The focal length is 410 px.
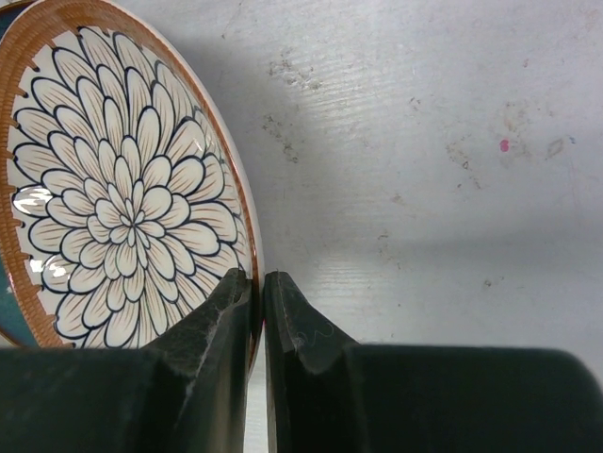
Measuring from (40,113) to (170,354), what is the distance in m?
0.207

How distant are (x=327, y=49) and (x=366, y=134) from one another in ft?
0.151

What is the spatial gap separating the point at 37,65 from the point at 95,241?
0.323 feet

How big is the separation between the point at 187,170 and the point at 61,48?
0.310ft

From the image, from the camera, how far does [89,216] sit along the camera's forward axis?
0.224 meters

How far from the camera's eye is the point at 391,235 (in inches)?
8.43

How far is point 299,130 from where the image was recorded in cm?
21.3

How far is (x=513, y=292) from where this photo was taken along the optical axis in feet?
0.678

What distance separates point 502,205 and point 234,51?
0.505ft

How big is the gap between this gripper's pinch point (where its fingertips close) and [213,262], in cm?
4.1

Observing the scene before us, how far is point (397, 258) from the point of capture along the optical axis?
0.216 meters

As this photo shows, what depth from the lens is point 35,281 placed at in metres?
0.246

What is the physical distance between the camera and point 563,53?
0.182 metres

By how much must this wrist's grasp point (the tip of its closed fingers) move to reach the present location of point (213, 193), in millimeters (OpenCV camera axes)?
(-22, -32, 26)

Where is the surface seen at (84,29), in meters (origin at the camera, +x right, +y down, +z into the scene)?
(-0.102, -0.093, 0.183)

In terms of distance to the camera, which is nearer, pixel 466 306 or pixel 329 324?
pixel 329 324

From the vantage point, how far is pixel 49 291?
0.244 m

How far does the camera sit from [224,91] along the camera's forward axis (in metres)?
0.218

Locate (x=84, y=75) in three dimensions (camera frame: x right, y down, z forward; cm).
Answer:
(-11.0, -7.6, 19.6)

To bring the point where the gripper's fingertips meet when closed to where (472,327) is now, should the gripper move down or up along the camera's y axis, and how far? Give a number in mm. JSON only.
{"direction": "down", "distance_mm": 33}

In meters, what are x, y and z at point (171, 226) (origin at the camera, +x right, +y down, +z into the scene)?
(-0.064, 0.000, 0.194)

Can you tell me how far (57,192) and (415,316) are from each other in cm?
21.4

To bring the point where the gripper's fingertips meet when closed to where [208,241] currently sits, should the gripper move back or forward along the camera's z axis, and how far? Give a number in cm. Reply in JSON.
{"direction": "forward", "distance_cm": 3.3}

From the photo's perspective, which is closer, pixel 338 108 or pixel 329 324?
pixel 329 324

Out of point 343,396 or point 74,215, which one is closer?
point 343,396

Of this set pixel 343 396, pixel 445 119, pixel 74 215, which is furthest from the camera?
pixel 74 215

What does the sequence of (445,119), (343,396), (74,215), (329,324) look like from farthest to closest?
(74,215) → (445,119) → (329,324) → (343,396)
